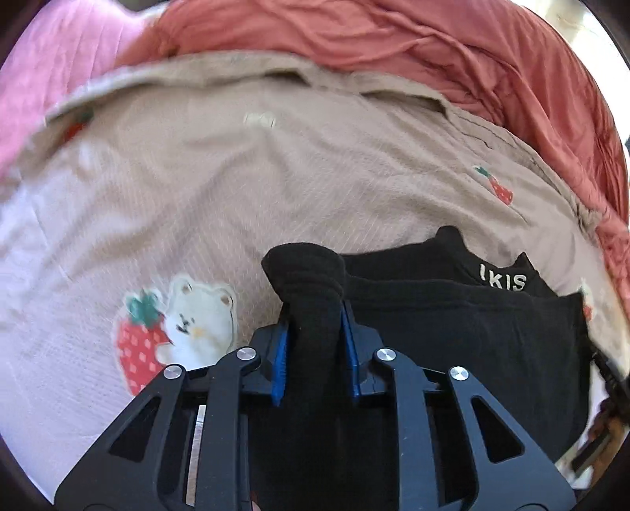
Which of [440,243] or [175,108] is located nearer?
[440,243]

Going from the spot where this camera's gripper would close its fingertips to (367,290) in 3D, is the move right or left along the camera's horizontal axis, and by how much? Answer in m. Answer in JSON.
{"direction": "right", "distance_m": 0.030}

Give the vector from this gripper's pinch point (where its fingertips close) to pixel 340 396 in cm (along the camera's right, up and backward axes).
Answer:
(1.2, -3.3, 3.3)

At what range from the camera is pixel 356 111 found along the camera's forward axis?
259 mm

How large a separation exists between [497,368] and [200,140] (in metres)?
0.302

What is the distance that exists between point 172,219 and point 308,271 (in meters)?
0.106

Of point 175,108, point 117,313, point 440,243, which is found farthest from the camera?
point 175,108

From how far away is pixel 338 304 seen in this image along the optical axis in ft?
0.363

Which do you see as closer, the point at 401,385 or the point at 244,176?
the point at 401,385

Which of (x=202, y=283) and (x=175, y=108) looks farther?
(x=175, y=108)

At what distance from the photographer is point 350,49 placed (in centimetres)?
25.7

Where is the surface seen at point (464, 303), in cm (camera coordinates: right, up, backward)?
(10.2, -3.5, -14.0)

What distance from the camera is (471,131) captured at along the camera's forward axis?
12.23 inches

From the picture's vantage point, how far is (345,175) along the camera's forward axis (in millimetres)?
197

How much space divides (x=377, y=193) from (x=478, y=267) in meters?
0.110

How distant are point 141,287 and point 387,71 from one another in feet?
1.340

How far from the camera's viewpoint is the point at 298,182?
186 mm

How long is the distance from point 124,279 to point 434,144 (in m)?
0.342

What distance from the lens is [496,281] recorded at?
0.570 ft

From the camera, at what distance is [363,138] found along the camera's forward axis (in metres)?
0.229

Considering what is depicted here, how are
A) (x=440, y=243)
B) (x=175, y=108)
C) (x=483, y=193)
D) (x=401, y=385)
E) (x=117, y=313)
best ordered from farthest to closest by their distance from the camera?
(x=483, y=193) > (x=175, y=108) > (x=440, y=243) > (x=117, y=313) > (x=401, y=385)

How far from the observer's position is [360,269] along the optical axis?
5.95 inches

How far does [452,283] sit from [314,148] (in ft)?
0.529

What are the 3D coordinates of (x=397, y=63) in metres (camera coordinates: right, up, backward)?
(0.133, 0.301, -0.284)

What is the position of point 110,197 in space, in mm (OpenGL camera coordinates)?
(-169, 45, -145)

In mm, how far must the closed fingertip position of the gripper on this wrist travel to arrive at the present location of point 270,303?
29

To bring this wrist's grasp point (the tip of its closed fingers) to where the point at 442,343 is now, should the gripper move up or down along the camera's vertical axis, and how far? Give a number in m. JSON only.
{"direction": "down", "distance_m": 0.020}
